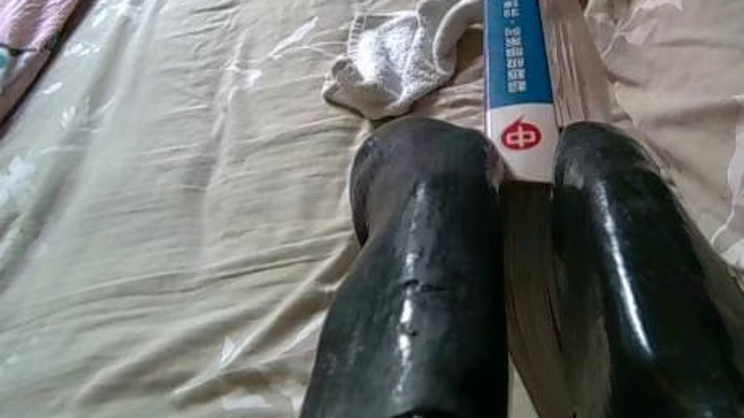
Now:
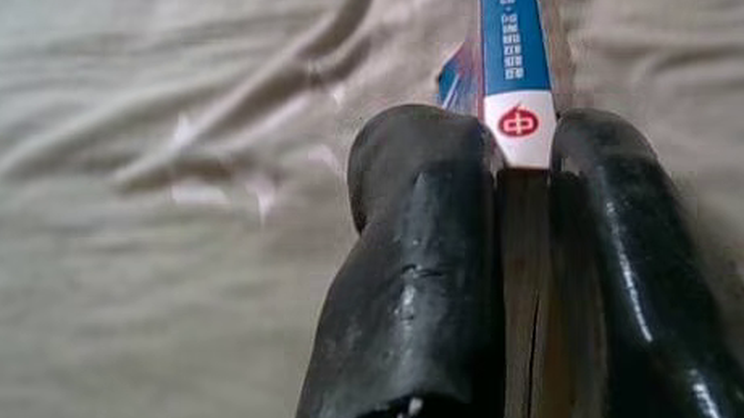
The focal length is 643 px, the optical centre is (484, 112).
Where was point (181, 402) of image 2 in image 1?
out of view
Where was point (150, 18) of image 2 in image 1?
[198, 260]
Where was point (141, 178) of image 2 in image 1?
[195, 392]
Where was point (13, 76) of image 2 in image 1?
[86, 317]
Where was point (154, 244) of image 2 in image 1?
out of view
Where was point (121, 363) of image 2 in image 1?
out of view
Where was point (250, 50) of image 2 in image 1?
[280, 280]
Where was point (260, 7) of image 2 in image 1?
[286, 244]
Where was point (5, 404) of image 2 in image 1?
out of view
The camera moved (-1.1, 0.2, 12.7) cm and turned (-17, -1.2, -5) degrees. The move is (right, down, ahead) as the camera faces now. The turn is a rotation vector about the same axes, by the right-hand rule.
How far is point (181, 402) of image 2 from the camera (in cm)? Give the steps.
Match in image 1: out of view, so can't triangulate
Estimated depth ≈ 27.8 cm
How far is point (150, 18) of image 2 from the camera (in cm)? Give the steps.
Match in image 1: (198, 260)
Lens distortion: small
With the camera's turn undone = (198, 260) rotated by (17, 1.2, 5) degrees = (216, 42)
Shift in x = 216 − 150 = 66 px
Pixels from centre = 216 − 484 = -268 px
Depth = (focal length × move right − pixels from centre × move ahead) / shift = (643 × (-1.1) − (-268) × 12.7) / 66 = (-707.3 − (-3403.6)) / 66 = 2696.3 / 66 = 40.9 cm
